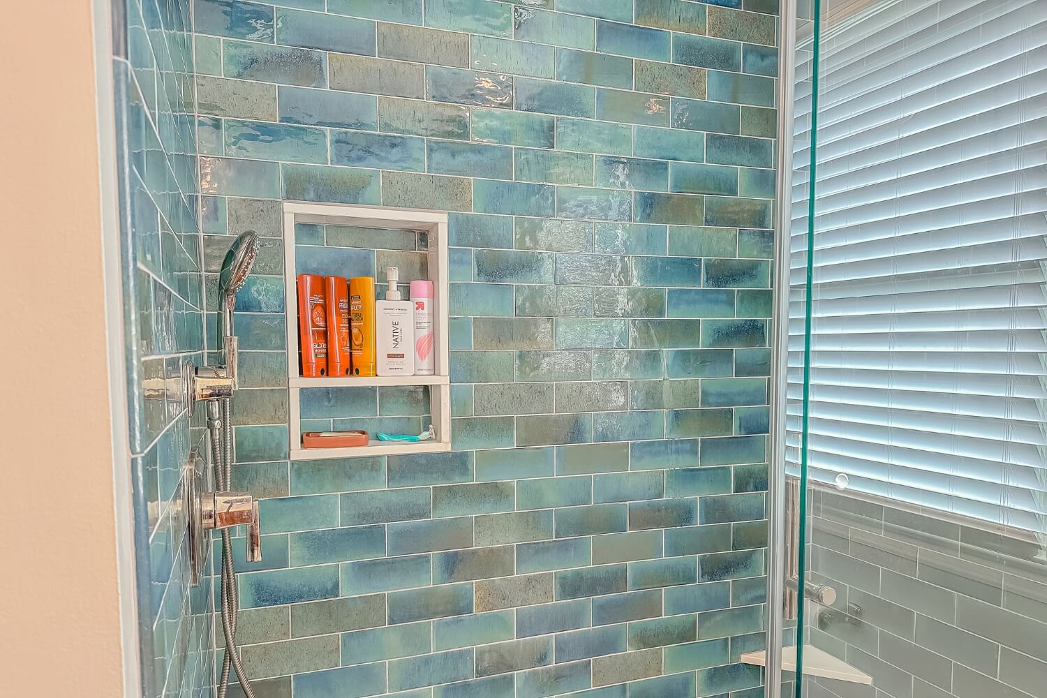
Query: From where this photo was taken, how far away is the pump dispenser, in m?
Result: approximately 1.63 meters
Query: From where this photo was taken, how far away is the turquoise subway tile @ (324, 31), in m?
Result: approximately 1.59 meters
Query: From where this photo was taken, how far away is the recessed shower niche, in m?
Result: approximately 1.65 meters
